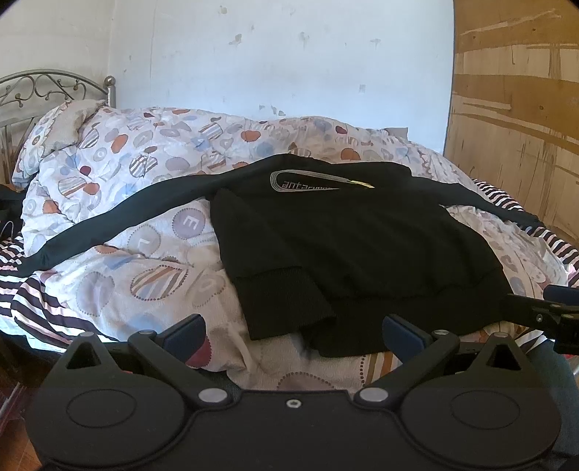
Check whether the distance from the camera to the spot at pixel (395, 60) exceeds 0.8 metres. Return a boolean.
true
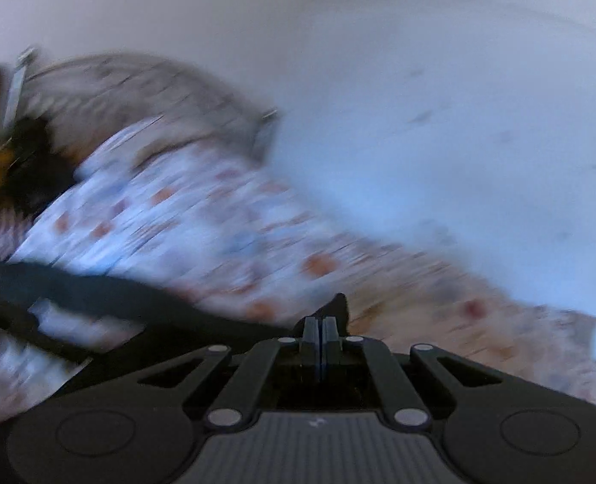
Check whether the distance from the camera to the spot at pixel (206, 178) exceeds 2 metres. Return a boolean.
false
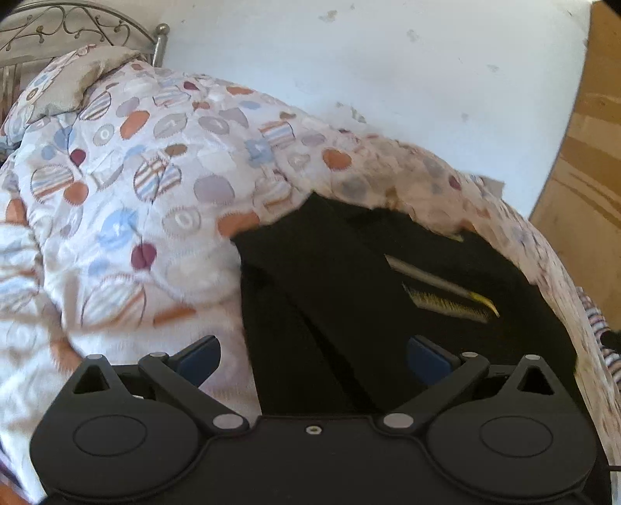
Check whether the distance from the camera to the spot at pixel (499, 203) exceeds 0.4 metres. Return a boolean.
true
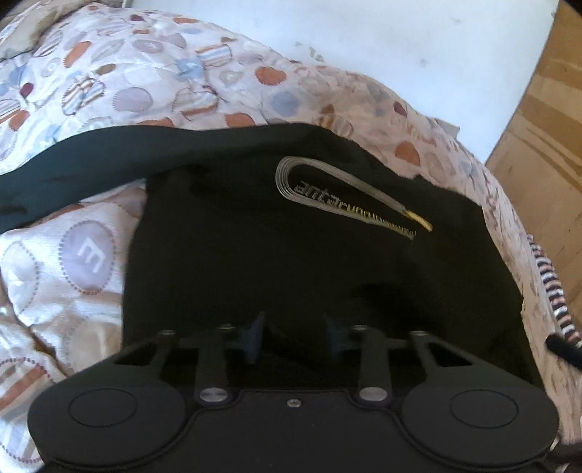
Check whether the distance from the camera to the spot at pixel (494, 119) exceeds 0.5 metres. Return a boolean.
true
